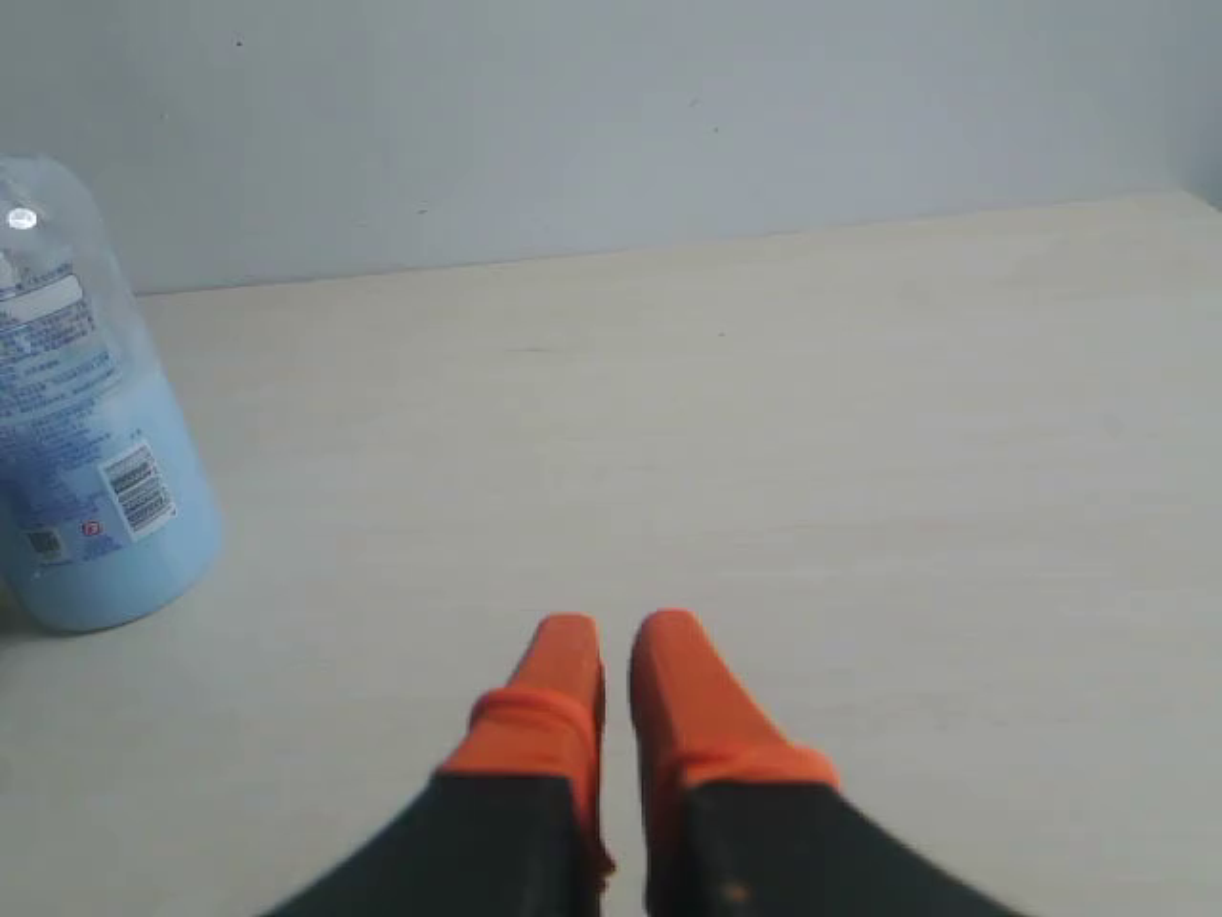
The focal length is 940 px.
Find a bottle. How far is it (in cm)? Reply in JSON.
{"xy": [86, 461], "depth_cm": 36.0}
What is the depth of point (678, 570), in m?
0.396
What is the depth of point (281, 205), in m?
0.661
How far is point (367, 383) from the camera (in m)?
0.554
